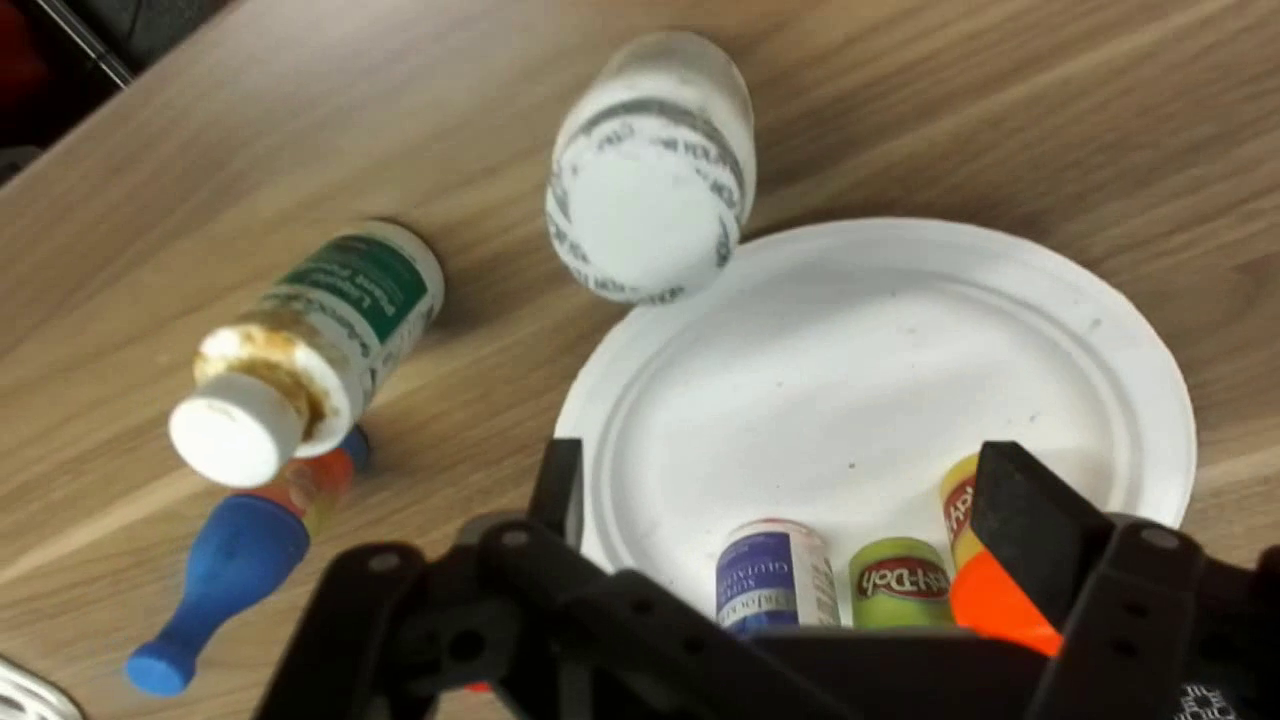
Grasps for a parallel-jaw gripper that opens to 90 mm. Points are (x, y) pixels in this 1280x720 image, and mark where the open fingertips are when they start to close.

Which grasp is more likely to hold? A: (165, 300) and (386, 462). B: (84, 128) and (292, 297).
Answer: A

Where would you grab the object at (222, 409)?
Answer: [[192, 286], [392, 443]]

